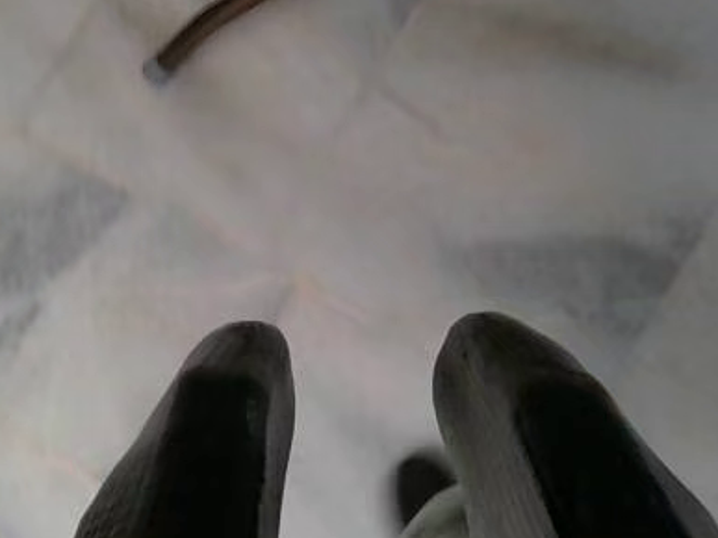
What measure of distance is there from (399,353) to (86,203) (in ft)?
1.054

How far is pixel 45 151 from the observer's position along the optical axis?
71.6cm

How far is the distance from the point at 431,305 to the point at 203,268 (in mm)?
206

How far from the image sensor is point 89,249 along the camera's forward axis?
2.270ft

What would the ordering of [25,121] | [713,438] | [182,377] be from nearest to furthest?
[182,377]
[713,438]
[25,121]

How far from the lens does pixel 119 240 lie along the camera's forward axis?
2.267 ft

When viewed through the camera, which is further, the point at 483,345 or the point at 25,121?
the point at 25,121

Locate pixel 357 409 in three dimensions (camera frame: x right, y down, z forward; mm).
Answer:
(-2, 121, 656)

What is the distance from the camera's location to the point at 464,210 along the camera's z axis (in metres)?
0.682

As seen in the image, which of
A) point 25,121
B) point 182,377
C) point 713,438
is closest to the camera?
point 182,377

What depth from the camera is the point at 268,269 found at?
67.9cm

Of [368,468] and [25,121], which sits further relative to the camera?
[25,121]

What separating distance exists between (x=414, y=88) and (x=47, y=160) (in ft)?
1.154

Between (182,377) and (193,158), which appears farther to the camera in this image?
(193,158)

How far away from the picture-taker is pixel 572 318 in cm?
66.7

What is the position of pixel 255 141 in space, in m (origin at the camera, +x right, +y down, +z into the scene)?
(-0.096, -0.116, 0.699)

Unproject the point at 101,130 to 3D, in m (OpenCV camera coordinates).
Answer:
(-0.244, -0.131, 0.714)

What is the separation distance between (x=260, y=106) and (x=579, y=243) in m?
0.311

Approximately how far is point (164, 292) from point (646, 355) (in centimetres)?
42.3

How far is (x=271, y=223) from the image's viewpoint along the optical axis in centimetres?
68.5

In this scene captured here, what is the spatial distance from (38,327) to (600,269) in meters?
0.505

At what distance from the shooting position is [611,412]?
7.5 cm

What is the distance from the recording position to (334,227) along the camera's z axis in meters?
0.683
